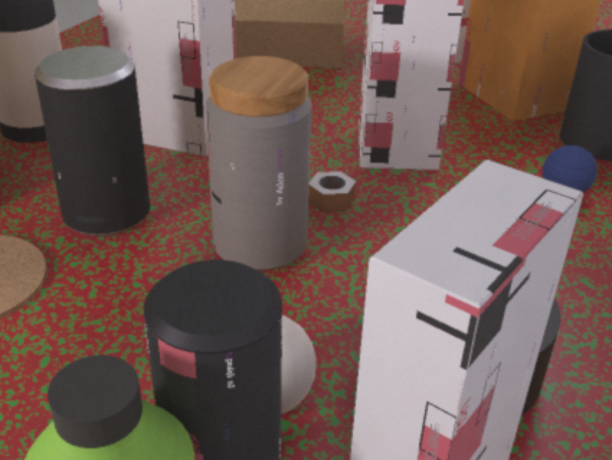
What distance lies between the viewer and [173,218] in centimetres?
56.5

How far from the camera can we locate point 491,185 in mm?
283

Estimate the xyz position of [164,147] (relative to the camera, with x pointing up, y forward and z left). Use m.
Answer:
(0.072, 0.653, 0.124)

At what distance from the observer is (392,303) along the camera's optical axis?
24.7cm

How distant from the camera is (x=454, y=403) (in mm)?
250

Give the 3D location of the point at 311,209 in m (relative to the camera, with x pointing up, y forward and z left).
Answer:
(0.015, 0.580, -0.004)

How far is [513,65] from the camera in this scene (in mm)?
694

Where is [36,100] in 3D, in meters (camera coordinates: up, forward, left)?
(0.111, 0.638, 0.232)

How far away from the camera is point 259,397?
0.948ft

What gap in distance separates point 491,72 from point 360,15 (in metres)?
0.27

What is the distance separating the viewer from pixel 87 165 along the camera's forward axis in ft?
1.66

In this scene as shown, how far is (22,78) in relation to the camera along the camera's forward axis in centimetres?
62.3

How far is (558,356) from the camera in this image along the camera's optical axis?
456 mm
